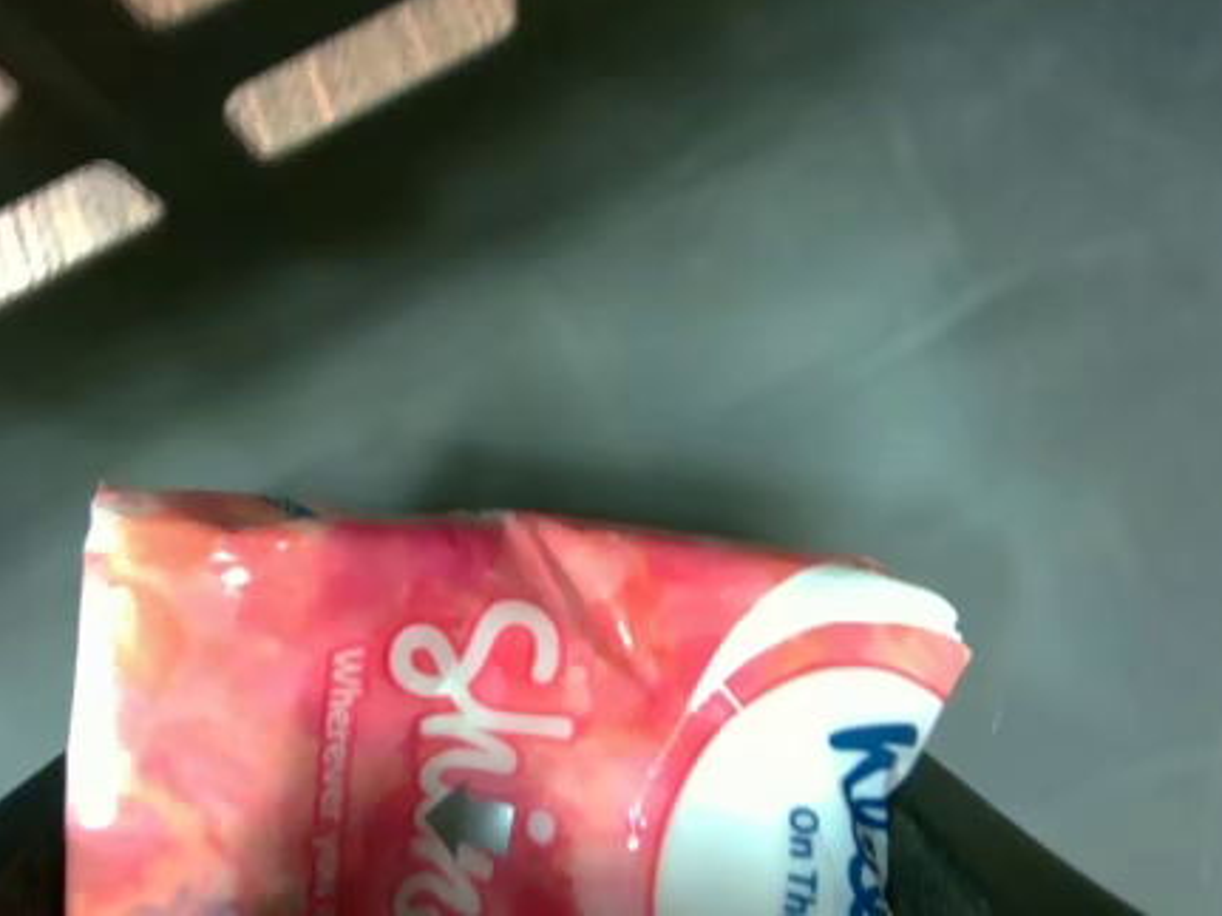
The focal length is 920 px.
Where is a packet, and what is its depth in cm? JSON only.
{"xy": [508, 713], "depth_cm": 6.8}
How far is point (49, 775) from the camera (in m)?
0.072
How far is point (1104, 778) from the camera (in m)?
0.100
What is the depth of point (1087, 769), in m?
0.100
